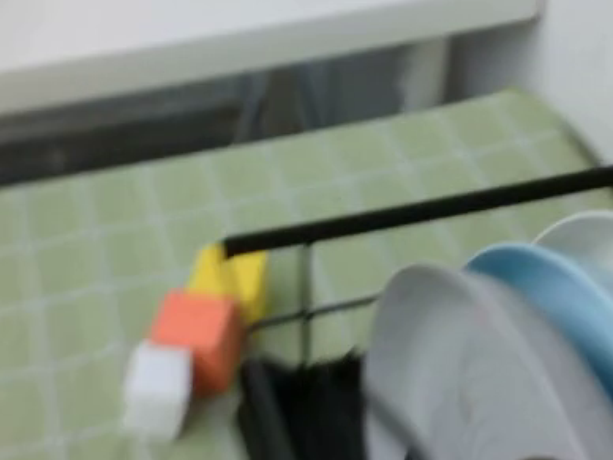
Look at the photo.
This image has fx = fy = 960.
(1) How far off is the grey plate at [455, 392] from the spot at [400, 340]?
Solution: 3.1 cm
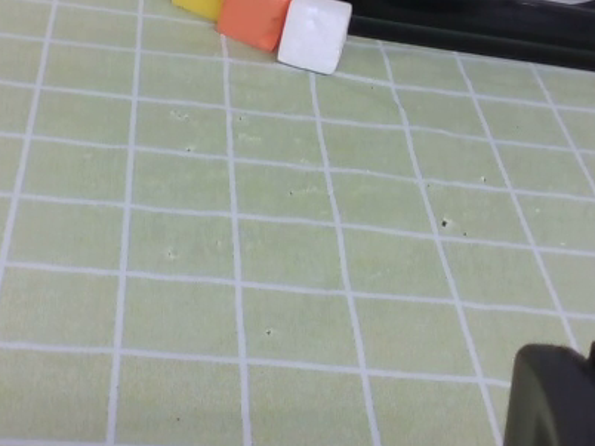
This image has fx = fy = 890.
(2) How far off is the spot at [395, 430] from the spot at [351, 354]?
Solution: 3.5 cm
